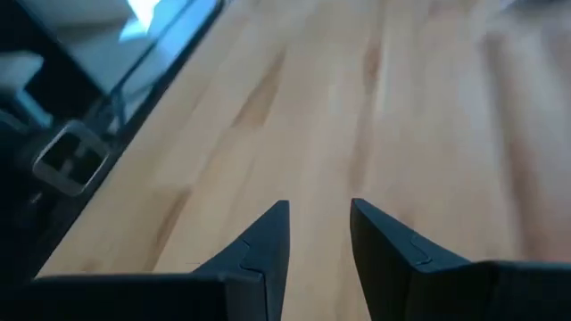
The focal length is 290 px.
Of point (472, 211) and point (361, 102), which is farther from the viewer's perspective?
point (361, 102)

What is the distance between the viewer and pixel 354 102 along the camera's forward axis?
10.33 inches

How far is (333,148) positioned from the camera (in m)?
0.235

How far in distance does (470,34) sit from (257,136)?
0.238 metres

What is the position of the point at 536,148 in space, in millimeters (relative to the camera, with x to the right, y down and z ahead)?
(171, -10, 199)

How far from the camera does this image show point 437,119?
0.232 metres

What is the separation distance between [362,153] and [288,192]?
0.214 feet

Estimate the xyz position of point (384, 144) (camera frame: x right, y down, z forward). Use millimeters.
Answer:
(74, -14, 228)

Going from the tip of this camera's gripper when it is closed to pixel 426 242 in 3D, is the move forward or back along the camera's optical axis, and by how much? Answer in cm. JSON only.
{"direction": "back", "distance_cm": 3.9}

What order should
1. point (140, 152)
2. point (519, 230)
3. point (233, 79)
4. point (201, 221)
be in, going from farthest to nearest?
1. point (233, 79)
2. point (140, 152)
3. point (201, 221)
4. point (519, 230)

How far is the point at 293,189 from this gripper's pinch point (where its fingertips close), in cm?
11.0

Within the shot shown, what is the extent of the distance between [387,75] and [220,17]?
0.285 m

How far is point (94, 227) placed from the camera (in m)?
0.234

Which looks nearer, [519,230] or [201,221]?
[519,230]

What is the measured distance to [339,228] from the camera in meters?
0.193

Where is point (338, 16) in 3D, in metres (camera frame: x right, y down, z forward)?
(0.061, -0.184, 0.364)

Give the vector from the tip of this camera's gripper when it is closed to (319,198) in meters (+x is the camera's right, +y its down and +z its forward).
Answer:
(0.011, 0.008, 0.100)

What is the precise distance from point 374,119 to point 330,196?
83 millimetres

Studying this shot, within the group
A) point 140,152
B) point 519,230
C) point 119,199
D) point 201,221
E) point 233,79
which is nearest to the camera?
point 519,230

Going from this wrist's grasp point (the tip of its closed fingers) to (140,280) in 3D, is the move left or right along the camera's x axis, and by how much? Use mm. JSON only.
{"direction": "left", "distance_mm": 29}

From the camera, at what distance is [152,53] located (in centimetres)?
40.5

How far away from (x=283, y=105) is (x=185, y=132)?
10.0 cm

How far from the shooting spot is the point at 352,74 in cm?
28.8

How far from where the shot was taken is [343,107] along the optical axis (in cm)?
26.2

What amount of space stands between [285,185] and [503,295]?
0.617ft

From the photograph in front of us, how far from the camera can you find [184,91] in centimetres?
32.9
